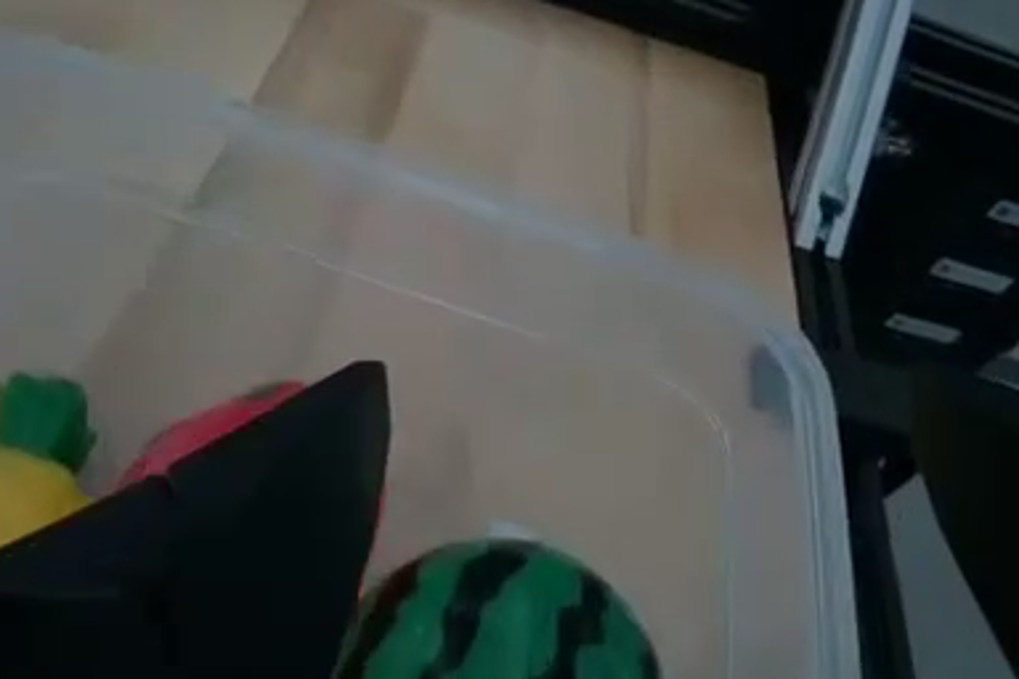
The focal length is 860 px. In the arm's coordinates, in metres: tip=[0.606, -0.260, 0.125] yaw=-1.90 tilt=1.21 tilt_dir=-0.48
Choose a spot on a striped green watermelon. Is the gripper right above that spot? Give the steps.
Striped green watermelon: at (492, 637)
Going straight down, the gripper lands at: (527, 587)
Offset right in the image ≈ -0.005 m
Offset up in the image ≈ -0.009 m
Image right, in the arm's axes = (cos(yaw), sin(yaw)) = (cos(-1.90), sin(-1.90)) = (-0.323, -0.946)
Image up, in the arm's axes = (-sin(yaw), cos(yaw)) = (0.946, -0.323)
Move = offset right · image right + offset up · image up = -0.005 · (-0.323, -0.946) + (-0.009) · (0.946, -0.323) = (-0.007, 0.008) m
New position = tip + move = (0.606, -0.260) + (-0.007, 0.008) = (0.599, -0.252) m
Length of the move = √((-0.007)² + 0.008²) = 0.011 m
Lined up (within 0.02 m)? 0.011 < 0.02, so yes
